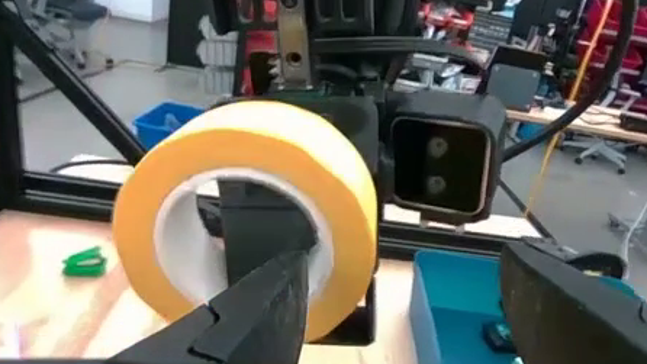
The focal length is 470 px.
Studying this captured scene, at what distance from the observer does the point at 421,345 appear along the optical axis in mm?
430

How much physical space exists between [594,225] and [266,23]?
3296 mm

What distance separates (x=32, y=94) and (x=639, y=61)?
522.0 cm

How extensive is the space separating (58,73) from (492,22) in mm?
4602

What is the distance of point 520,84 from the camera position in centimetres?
204.1

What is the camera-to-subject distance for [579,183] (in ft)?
12.121

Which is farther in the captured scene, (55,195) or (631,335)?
(55,195)

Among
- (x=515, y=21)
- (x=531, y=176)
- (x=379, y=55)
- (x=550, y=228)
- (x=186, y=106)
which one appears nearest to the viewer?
(x=379, y=55)

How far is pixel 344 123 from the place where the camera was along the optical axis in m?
0.160

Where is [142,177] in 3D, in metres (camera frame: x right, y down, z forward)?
(-0.039, -0.001, 0.105)

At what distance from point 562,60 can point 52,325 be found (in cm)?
473.6

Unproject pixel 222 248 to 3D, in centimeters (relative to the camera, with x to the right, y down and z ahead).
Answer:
(-2.8, 1.9, 13.6)

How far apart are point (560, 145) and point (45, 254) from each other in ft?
15.766

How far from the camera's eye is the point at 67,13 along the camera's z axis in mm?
4015

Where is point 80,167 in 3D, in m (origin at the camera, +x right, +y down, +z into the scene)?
(-0.341, -0.021, 0.683)

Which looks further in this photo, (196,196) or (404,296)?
(404,296)

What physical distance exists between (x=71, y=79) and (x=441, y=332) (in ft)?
1.562

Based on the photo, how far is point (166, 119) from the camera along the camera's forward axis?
2.339 metres

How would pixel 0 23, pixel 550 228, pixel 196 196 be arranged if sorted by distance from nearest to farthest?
pixel 196 196 → pixel 0 23 → pixel 550 228

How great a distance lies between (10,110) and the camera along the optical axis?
53.6 centimetres

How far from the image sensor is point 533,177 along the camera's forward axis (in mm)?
3515

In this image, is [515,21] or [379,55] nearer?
[379,55]

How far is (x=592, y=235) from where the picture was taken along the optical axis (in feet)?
9.093
